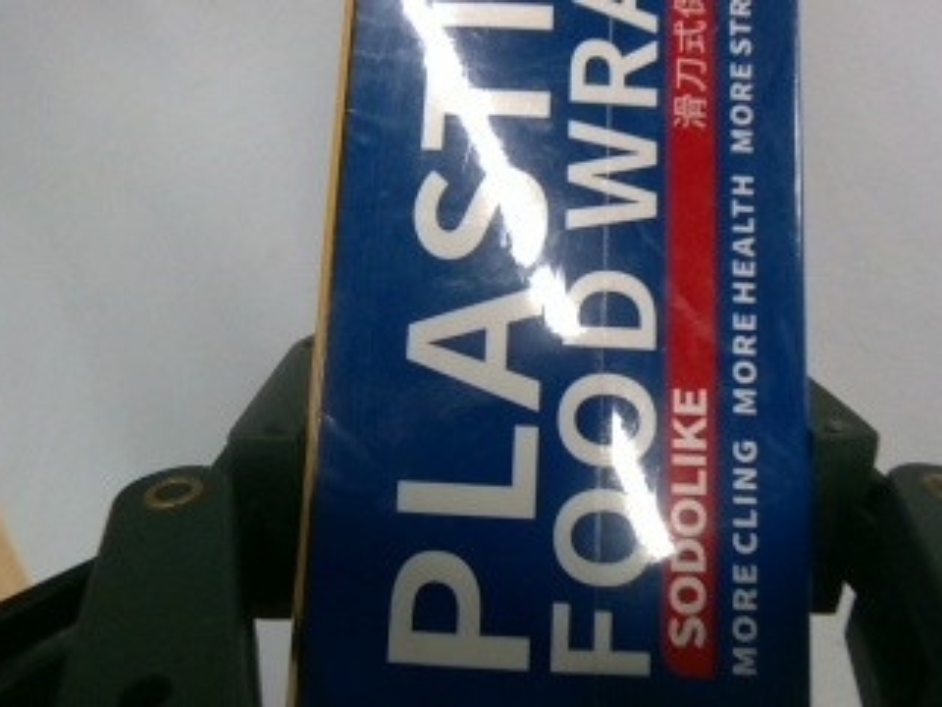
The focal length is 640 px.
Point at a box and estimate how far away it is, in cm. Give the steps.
Position in the image: (554, 561)
Opposite edges: (316, 353), (802, 353)
Apparent size = 802 - 316 = 486 px
True size ≈ 5.8 cm
Depth = focal length × true size / apparent size = 640 × 5.8 / 486 = 7.6 cm
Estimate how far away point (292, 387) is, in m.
0.086
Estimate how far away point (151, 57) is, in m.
0.193
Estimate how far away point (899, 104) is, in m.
0.168
